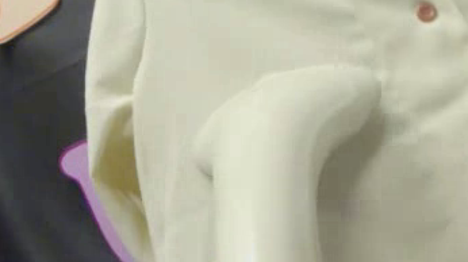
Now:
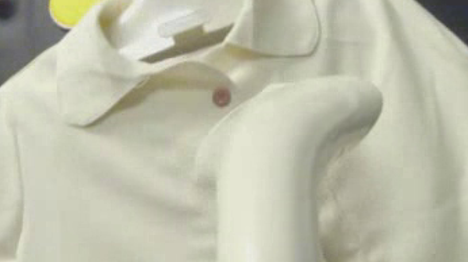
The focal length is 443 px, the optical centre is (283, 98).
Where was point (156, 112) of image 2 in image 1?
out of view
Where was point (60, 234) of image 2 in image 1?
[188, 50]
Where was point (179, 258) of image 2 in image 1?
[333, 64]
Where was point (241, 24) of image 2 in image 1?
out of view
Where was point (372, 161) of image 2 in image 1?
out of view
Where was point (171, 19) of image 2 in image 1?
out of view
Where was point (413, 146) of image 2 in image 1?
out of view
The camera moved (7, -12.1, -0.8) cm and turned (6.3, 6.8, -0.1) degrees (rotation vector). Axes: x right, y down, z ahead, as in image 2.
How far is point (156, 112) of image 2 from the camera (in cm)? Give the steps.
Same point in image 1: out of view, so can't triangulate
Estimated depth ≈ 32.6 cm
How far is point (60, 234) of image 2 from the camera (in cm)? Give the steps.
Same point in image 1: (188, 50)
Lens distortion: too large to triangulate
Estimated depth ≈ 28.5 cm
